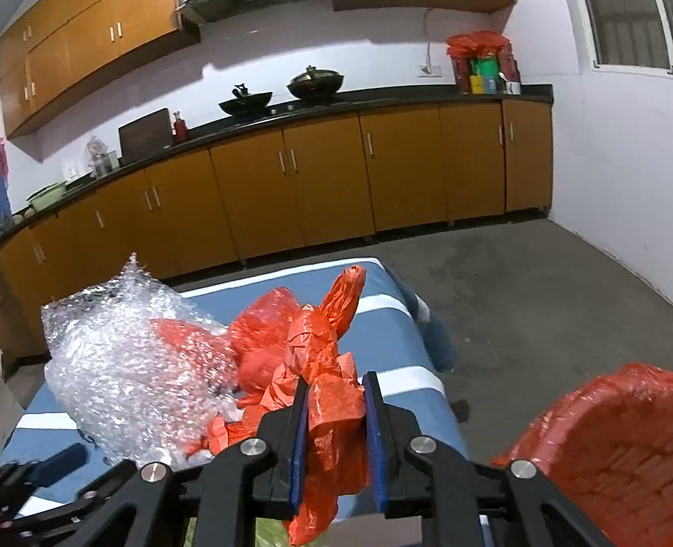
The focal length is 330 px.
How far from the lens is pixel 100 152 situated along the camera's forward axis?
1.682m

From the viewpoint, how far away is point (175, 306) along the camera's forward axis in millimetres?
329

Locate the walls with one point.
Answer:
(632, 141)

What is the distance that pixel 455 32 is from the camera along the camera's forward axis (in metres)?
1.717

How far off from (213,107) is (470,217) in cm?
173.7

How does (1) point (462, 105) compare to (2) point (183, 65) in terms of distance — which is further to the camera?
(2) point (183, 65)

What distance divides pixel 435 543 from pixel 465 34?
2.499 meters

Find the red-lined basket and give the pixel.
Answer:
(659, 466)

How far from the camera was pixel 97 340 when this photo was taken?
243 mm

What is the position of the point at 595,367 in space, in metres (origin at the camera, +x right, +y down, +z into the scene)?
(0.807, 0.270, 0.755)

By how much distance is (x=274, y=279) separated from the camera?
0.496 m

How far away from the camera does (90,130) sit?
69.50 inches

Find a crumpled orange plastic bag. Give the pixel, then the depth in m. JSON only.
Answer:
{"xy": [323, 381], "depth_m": 0.105}

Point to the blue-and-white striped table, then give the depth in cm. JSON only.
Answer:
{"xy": [392, 328], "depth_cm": 34.4}

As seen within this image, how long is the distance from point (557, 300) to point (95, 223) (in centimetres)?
237.5

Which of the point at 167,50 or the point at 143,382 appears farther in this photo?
the point at 167,50

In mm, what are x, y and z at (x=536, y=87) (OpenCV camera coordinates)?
(1214, -1181, 1508)

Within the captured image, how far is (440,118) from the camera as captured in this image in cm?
149.6

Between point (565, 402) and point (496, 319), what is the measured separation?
0.933 m

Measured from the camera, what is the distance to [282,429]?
83mm

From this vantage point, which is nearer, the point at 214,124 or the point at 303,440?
the point at 303,440
